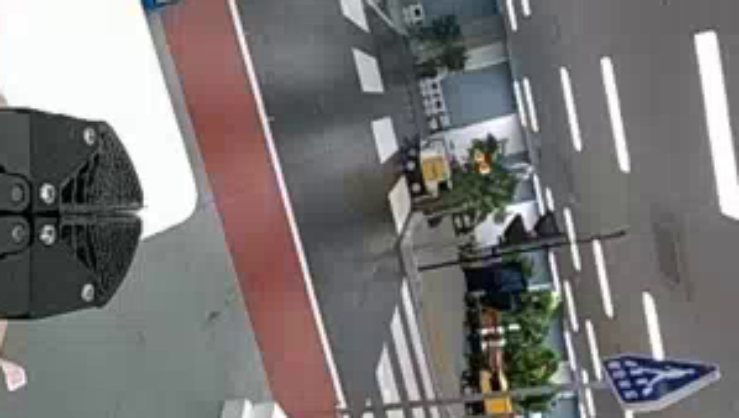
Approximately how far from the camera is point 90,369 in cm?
139.4

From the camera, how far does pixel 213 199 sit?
2364 mm

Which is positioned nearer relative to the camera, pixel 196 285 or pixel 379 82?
pixel 196 285

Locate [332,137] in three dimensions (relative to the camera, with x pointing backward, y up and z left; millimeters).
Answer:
(-4789, 639, 343)

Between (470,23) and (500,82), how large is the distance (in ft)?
5.290

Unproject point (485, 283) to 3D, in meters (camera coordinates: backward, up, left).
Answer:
(-13.601, -1.841, -2.835)

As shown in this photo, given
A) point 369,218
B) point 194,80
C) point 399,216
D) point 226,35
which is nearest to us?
point 194,80

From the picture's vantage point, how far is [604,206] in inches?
310.69

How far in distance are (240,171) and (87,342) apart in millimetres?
1439

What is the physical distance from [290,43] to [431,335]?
492.1 centimetres

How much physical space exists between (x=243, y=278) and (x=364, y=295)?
7.492 feet

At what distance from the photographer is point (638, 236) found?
6.419 meters

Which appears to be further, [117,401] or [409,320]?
[409,320]

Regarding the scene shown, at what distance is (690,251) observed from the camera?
4.945m

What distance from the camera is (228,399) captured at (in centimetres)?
204.8

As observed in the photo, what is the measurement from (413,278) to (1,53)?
6799 mm

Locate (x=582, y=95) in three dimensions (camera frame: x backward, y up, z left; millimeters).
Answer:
(-7771, 1590, -2944)

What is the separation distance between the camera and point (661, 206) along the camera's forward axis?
17.821 feet

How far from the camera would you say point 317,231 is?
148.41 inches

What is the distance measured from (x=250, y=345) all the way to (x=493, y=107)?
12.214m

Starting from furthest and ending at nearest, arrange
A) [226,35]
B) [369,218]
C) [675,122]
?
[369,218], [675,122], [226,35]

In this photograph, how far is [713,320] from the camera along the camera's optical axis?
15.707ft

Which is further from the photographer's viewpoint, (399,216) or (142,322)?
(399,216)
